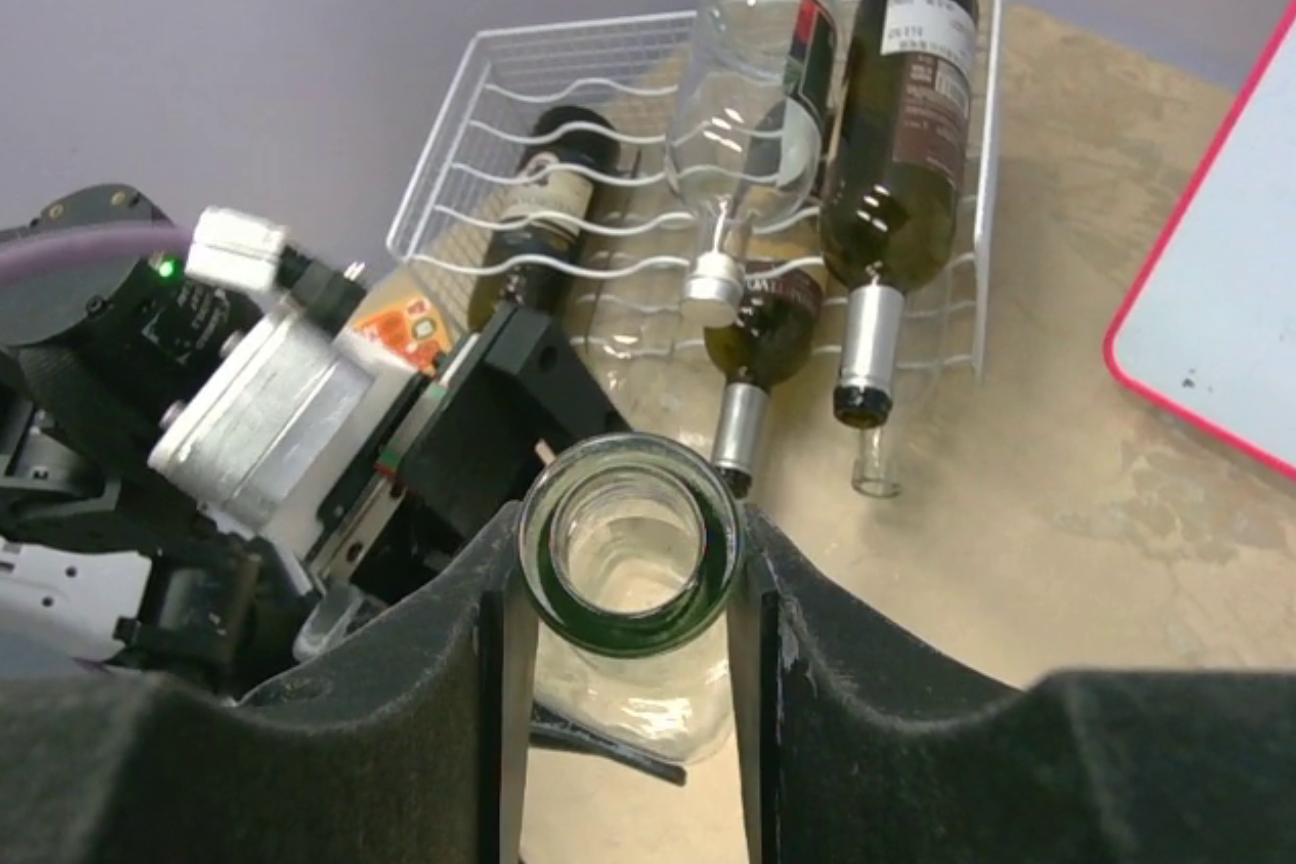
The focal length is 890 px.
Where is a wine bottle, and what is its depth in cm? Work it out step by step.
Pixel: (756, 349)
Edges: (712, 442), (810, 223)
Size in the image = √((810 − 712)² + (442 − 223)²) = 240 px
Physical size ≈ 14.8 cm
Distance = focal length × physical size ÷ size in the image = 890 × 14.8 ÷ 240 = 54.9 cm
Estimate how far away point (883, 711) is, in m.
0.06
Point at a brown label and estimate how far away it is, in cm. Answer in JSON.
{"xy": [936, 84], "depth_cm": 47.5}
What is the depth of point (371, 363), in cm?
22.5
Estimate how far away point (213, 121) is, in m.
0.66
